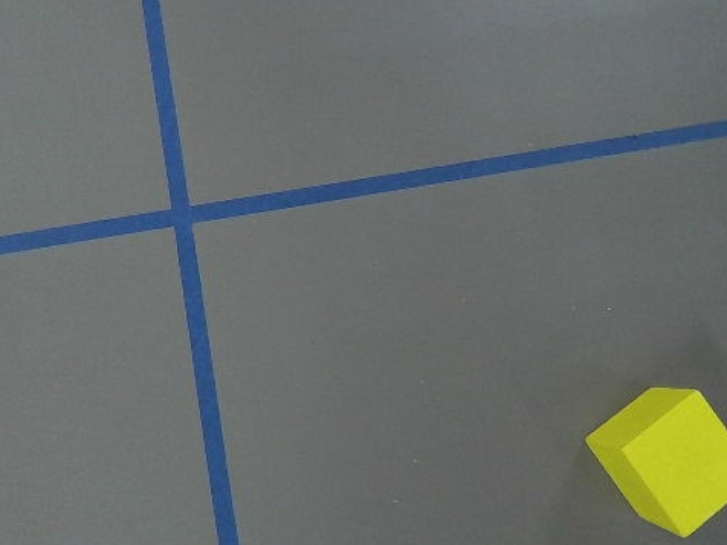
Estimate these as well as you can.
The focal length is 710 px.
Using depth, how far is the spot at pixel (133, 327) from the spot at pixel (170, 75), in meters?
0.145 meters
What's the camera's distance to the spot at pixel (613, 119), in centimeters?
41.7 centimeters
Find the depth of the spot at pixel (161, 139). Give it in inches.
15.7 inches
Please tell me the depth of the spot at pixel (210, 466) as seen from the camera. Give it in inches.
14.8 inches
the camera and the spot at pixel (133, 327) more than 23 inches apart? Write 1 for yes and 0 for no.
0
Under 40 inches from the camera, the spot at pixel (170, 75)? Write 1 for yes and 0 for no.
1
